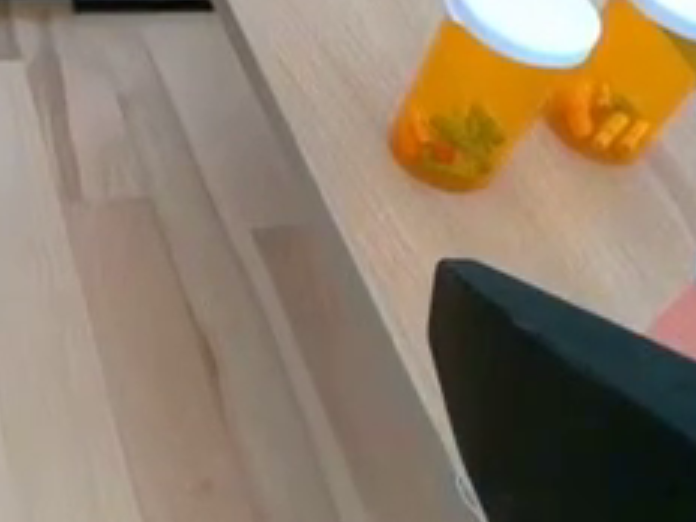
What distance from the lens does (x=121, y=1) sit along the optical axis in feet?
1.876

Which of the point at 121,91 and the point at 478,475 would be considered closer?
the point at 478,475

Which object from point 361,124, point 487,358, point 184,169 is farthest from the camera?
point 184,169

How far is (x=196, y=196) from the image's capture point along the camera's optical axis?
49.6 centimetres

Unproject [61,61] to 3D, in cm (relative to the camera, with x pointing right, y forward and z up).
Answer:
(-16.1, 52.4, 11.3)

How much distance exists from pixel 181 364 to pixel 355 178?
0.485ft

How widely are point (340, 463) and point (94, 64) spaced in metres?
0.260

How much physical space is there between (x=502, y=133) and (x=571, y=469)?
245 mm

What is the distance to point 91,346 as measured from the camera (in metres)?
0.420

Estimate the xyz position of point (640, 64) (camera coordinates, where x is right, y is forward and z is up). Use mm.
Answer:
(97, 354, 68)

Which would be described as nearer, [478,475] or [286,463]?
[478,475]

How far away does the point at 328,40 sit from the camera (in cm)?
37.0

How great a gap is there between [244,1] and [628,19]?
0.135 m

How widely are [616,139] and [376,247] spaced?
115 mm

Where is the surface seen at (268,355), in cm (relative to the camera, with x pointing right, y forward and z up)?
(-3.8, 45.2, -4.2)

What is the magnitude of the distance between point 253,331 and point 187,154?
0.368 ft

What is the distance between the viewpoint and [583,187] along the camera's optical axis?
0.366m

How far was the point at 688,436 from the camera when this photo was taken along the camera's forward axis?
7.7 centimetres

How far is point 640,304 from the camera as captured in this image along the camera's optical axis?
0.336 m

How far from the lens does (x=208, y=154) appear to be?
1.698 ft

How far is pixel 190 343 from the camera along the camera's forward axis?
17.29 inches

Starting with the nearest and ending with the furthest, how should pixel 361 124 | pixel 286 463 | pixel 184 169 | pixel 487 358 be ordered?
pixel 487 358 → pixel 361 124 → pixel 286 463 → pixel 184 169
